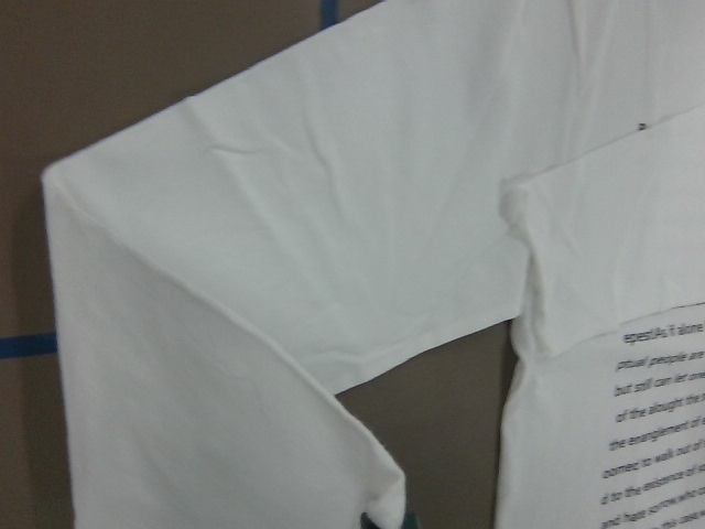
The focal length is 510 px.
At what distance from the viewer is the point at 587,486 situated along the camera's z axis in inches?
15.50

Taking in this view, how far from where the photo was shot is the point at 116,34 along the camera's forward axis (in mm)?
238

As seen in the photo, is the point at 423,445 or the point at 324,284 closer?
the point at 324,284

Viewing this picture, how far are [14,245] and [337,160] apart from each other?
6.38 inches

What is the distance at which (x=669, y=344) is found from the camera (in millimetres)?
413

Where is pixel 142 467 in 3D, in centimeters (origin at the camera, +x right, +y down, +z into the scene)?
(-10.6, 10.1, 25.7)

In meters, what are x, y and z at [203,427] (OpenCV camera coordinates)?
(-0.077, 0.082, 0.262)

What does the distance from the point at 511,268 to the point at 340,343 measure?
5.04 inches

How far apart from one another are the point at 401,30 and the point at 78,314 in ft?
0.75

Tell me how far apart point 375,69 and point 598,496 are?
14.12 inches

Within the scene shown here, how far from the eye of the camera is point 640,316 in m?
0.40

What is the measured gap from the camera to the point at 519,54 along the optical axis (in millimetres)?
329

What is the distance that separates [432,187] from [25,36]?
21.8 centimetres

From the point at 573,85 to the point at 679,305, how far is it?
0.20m

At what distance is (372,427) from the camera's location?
312 mm

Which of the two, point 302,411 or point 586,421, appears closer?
point 302,411

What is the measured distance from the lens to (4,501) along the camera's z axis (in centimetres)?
23.7

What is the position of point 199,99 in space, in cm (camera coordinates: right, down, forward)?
(-7.6, -8.3, 25.3)

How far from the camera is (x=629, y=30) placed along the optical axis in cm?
36.5

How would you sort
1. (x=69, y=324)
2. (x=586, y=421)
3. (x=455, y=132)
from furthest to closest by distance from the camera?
(x=586, y=421)
(x=455, y=132)
(x=69, y=324)

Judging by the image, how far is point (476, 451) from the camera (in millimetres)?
346

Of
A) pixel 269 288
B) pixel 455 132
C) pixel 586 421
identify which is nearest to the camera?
pixel 269 288

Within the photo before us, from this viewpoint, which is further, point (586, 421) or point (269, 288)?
point (586, 421)
